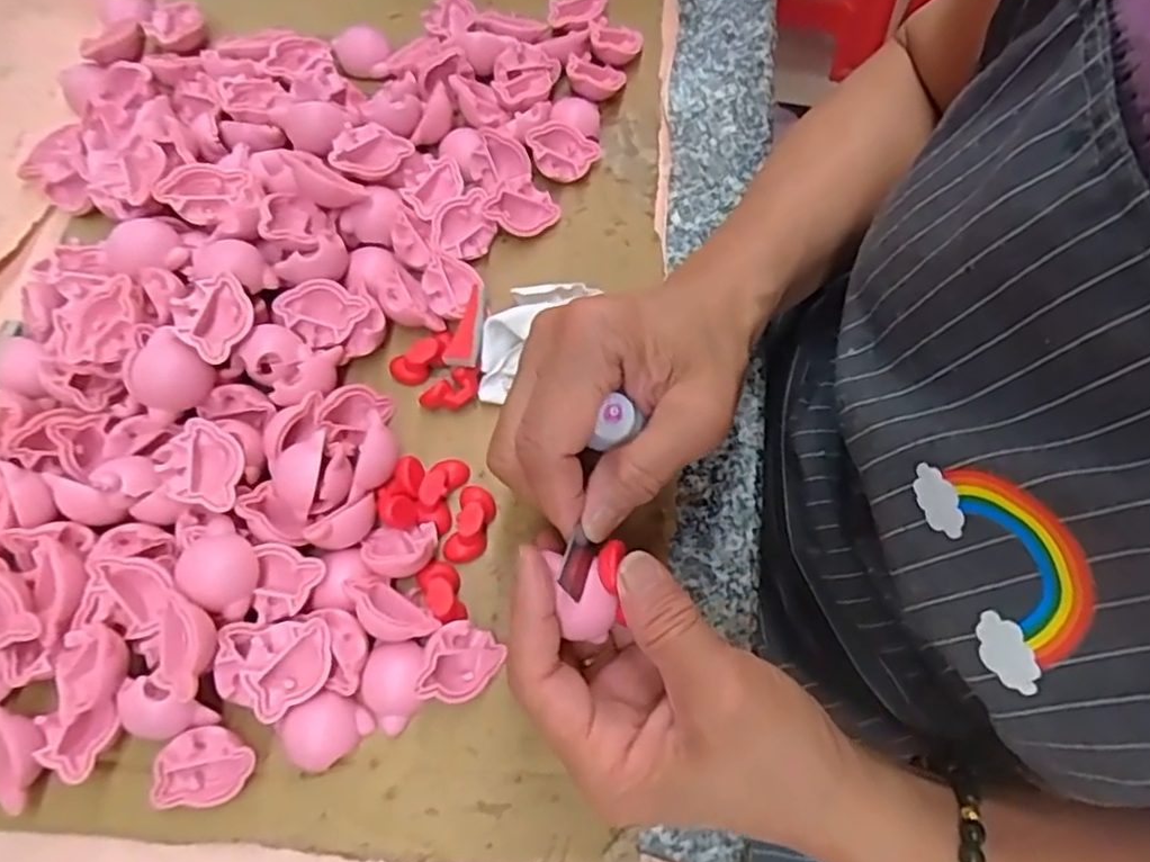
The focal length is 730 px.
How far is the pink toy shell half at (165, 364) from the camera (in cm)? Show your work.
Edge pixels: (144, 344), (205, 400)
Actual span ≈ 3.3 cm
Apparent span = sqrt((205 - 144)^2 + (400 - 344)^2) = 83 px
Depth = focal length * actual span / apparent span = 730 * 3.3 / 83 = 29.0 cm
